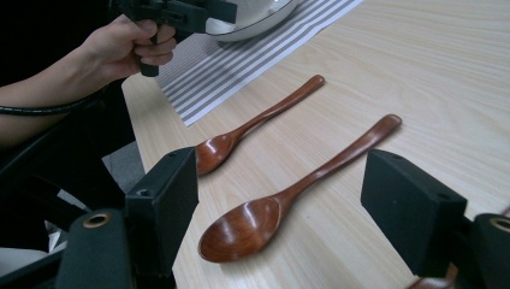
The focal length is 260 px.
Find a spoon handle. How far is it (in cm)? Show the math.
Location: (390, 122)
Edge pixels: (280, 202), (398, 116)
Apparent size = sqrt((398 - 280)^2 + (202 - 116)^2) = 146 px
Real size ≈ 11.6 cm
Depth = focal length * real size / apparent size = 260 * 11.6 / 146 = 20.7 cm
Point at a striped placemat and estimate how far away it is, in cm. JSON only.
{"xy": [213, 66], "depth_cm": 42.0}
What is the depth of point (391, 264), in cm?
15.1
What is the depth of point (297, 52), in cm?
34.8
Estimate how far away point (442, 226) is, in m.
0.07
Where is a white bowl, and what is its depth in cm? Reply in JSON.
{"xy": [224, 31], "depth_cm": 43.1}
